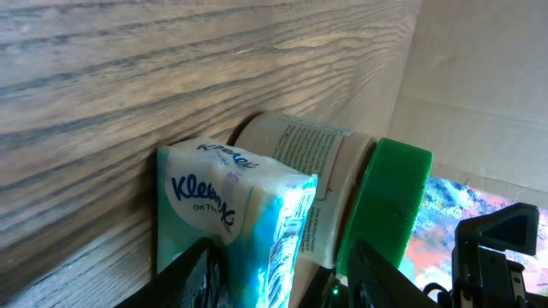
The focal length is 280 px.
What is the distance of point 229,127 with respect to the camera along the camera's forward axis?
130mm

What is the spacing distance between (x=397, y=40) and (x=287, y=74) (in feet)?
1.403

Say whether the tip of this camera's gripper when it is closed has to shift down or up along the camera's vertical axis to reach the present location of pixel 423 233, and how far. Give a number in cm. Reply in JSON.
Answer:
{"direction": "down", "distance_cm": 23.8}

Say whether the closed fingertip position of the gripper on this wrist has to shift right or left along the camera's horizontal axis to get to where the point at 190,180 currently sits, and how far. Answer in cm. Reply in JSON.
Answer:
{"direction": "left", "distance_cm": 2.6}

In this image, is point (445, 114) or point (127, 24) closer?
point (127, 24)

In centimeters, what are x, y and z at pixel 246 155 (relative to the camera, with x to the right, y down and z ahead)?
(-1.0, 0.0, 9.8)

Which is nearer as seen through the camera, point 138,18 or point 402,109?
point 138,18

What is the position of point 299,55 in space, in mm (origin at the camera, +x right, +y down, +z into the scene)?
(15, -62, 172)

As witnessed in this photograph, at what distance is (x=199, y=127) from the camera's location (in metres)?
0.113

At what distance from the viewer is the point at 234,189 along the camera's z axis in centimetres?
8.1

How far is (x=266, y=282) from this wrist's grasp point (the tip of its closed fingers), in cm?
1.3

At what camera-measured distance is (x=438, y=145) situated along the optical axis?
79.8 centimetres

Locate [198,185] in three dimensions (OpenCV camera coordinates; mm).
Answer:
(-24, 10, 88)

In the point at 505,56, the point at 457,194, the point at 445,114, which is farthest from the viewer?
the point at 457,194

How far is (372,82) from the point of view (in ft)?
1.325

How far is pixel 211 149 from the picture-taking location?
98 mm

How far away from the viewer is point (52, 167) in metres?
0.070

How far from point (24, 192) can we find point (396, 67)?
0.651 m

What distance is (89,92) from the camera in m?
0.072

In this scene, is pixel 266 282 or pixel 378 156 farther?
pixel 378 156

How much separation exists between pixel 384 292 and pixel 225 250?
1.79 inches

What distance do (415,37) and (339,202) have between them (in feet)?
2.527

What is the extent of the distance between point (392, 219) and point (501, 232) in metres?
0.269

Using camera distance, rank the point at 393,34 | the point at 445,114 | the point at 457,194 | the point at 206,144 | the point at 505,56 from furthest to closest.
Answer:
the point at 457,194 > the point at 445,114 > the point at 505,56 > the point at 393,34 > the point at 206,144

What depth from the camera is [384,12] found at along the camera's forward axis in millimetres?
339

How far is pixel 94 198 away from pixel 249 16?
0.304ft

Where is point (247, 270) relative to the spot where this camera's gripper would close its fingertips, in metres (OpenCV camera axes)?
(-0.007, 0.000, -0.014)
